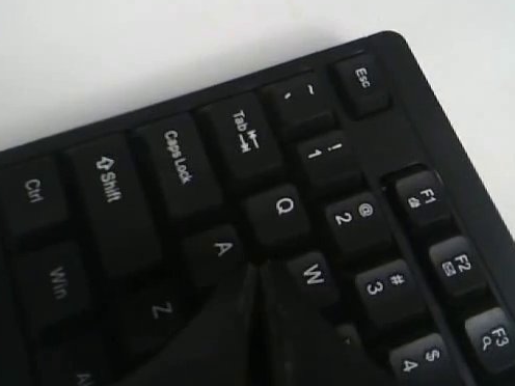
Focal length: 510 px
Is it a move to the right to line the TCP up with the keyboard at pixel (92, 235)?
no

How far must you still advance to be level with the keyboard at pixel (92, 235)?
17 mm

